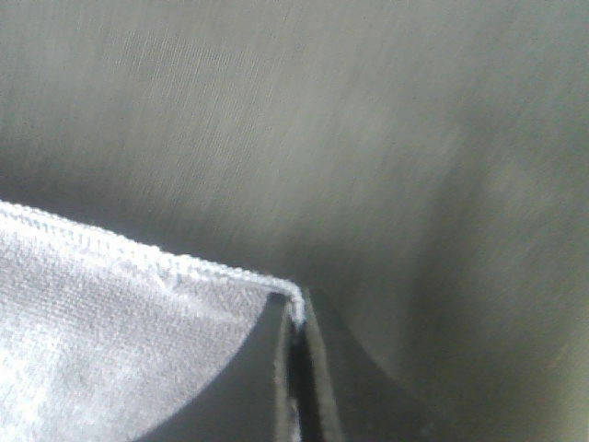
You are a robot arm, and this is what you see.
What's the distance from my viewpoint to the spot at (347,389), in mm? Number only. 74
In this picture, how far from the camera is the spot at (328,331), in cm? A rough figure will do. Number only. 9
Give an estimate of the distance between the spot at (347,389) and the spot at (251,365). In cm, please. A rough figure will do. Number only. 2
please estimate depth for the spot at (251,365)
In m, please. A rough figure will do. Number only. 0.08
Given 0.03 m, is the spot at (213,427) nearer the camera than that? no
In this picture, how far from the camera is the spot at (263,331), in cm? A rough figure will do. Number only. 9
